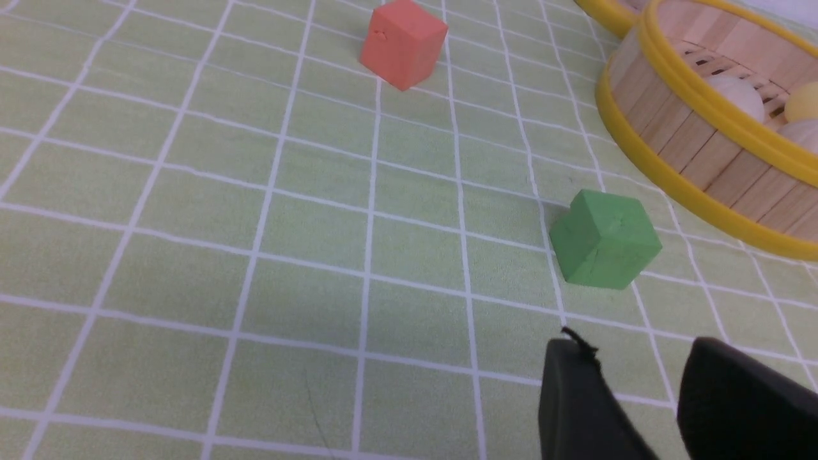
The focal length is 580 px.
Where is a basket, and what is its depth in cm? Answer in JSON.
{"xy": [690, 147], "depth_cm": 35.9}
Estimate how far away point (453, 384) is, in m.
0.233
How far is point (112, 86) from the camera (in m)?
0.282
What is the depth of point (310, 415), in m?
0.204
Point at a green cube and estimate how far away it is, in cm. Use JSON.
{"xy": [604, 239], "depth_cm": 27.4}
